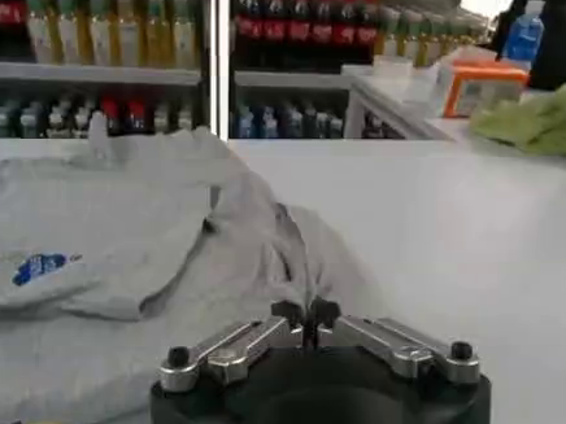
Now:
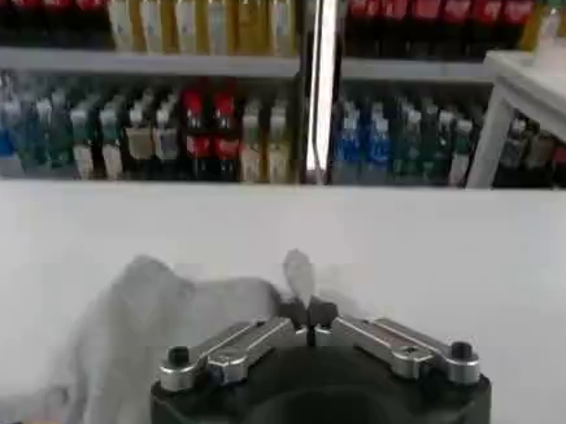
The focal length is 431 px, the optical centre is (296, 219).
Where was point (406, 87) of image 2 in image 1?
[289, 94]
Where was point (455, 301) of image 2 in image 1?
[279, 181]
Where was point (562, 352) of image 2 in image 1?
[325, 195]
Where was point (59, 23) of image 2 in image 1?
out of view
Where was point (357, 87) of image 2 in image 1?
[249, 94]
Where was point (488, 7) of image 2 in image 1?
[345, 31]
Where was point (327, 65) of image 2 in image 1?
[223, 75]
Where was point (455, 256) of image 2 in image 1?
[284, 166]
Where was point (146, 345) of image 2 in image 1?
[121, 198]
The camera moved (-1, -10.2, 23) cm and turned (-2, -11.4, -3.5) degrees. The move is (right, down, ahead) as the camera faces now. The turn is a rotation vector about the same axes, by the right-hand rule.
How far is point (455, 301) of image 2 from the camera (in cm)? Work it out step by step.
Same point in image 1: (279, 181)
Lens distortion: small
Without the rotation = (279, 181) rotated by (2, 11.4, 3.5) degrees = (368, 167)
Disparity in y = 167 − 301 = -134 px
Pixels from centre = 167 − 219 = -52 px
Depth = (focal length × move down − pixels from centre × move ahead) ÷ disparity = (431 × (-10.2) − (-52) × 23) ÷ (-134) = (-4396.2 − (-1196)) ÷ (-134) = -3200.2 ÷ (-134) = 23.9 cm
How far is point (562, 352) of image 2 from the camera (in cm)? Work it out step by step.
Same point in image 1: (325, 195)
Lens distortion: small
Without the rotation = (325, 195) rotated by (2, 11.4, 3.5) degrees = (416, 183)
Disparity in y = 183 − 352 = -169 px
Pixels from centre = 183 − 219 = -36 px
Depth = (focal length × move down − pixels from centre × move ahead) ÷ disparity = (431 × (-10.2) − (-36) × 23) ÷ (-169) = (-4396.2 − (-828)) ÷ (-169) = -3568.2 ÷ (-169) = 21.1 cm
